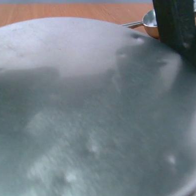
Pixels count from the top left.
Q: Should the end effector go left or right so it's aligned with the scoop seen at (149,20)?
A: For the scoop seen at (149,20), it's right.
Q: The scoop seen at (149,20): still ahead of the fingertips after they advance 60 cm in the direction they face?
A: nope
